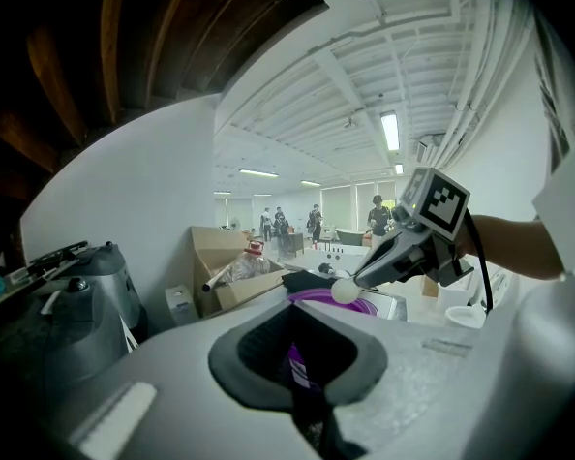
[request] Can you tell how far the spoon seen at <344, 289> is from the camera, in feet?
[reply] 0.7 feet, roughly.
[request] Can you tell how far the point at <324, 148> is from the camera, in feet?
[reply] 9.2 feet, roughly.
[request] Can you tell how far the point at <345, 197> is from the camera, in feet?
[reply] 13.5 feet, roughly.
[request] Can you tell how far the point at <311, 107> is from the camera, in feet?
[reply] 5.2 feet, roughly.
